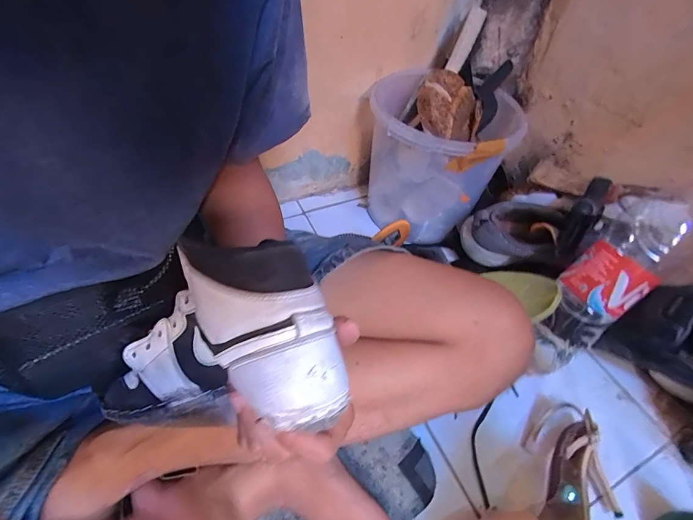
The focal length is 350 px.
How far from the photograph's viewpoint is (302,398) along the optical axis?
18.9cm

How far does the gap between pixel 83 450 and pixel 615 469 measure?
0.603 metres

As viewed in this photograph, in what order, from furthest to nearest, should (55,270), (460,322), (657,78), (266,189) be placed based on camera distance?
(657,78), (266,189), (460,322), (55,270)

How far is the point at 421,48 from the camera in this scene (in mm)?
608

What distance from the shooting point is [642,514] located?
0.427 metres

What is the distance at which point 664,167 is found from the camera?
61.8 cm

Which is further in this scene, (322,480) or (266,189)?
(266,189)

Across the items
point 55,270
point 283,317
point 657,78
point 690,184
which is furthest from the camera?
point 690,184

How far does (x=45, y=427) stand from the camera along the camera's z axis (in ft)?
1.045

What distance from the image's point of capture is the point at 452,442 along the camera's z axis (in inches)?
17.98

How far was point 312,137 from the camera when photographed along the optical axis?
643mm

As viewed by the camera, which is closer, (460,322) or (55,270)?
(55,270)

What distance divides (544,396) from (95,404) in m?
0.560

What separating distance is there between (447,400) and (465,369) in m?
0.033

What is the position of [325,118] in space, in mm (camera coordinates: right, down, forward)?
(-37, -252, 628)

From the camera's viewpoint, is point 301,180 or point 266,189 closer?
point 266,189

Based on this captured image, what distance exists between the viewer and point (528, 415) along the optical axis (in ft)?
1.605

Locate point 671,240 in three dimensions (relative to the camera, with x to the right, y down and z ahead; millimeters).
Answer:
(360, -22, 390)

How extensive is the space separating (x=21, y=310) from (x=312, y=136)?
0.494 m

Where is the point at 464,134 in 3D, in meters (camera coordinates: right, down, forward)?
(0.180, -0.191, 0.534)

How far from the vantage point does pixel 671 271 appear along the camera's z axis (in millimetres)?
542

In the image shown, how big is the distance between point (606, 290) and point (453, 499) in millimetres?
307

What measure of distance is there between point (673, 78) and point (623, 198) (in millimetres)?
158
